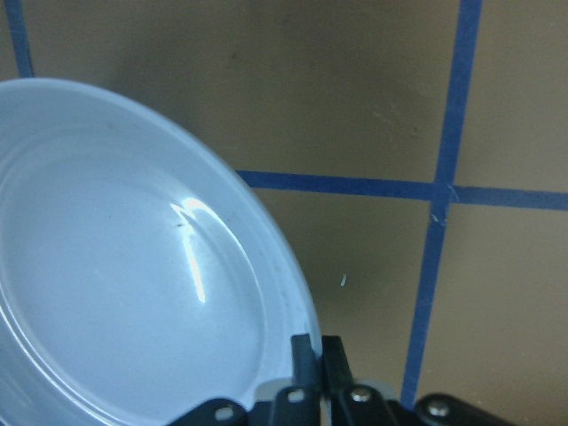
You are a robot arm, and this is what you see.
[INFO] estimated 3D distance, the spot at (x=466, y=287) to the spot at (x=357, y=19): 16 cm
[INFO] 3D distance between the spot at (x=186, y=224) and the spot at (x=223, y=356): 7 cm
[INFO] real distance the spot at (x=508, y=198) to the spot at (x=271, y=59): 14 cm
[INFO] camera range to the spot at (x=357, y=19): 20 cm
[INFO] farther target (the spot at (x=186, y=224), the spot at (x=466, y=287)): the spot at (x=466, y=287)
